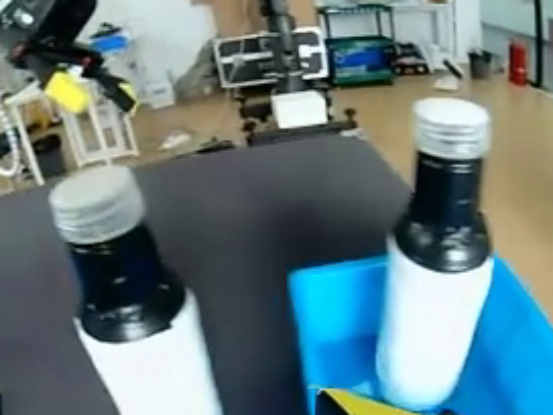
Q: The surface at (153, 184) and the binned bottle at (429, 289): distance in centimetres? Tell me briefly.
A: approx 50.5cm
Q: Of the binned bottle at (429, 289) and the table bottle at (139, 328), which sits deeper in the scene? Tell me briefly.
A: The binned bottle is the more distant one.
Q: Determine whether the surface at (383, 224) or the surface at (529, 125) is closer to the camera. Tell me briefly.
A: Going with the surface at (383, 224).
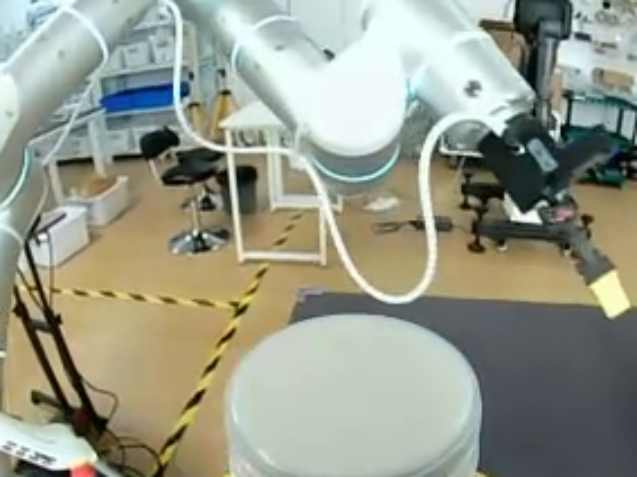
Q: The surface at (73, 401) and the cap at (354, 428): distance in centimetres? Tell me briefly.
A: approx 175.2cm
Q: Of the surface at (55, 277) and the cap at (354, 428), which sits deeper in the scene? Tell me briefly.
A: The surface at (55, 277) is the more distant one.
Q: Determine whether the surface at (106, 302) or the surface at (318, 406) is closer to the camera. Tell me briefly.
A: Going with the surface at (318, 406).
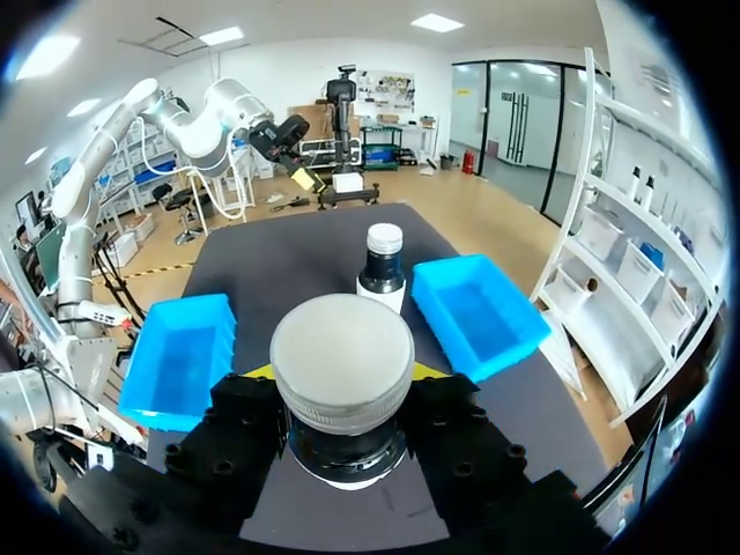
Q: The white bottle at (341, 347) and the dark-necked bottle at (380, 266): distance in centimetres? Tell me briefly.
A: approx 21.8cm
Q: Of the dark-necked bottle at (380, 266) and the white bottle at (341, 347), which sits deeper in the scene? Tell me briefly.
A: The dark-necked bottle is the more distant one.
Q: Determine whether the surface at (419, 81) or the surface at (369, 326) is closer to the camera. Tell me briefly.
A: Going with the surface at (369, 326).
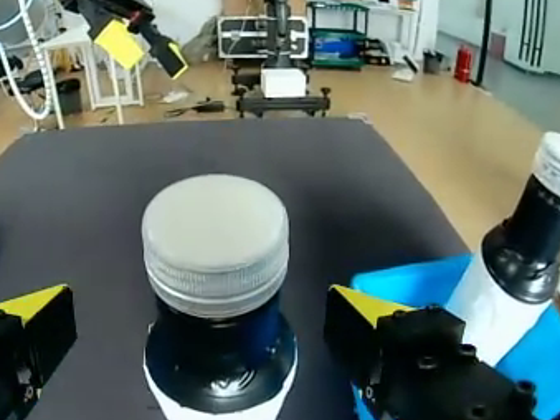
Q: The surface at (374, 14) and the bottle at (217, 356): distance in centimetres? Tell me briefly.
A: approx 469.0cm
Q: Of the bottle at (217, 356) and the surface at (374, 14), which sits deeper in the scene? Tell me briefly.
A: The surface at (374, 14) is the more distant one.
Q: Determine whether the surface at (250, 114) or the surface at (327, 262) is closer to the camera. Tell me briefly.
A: Going with the surface at (327, 262).
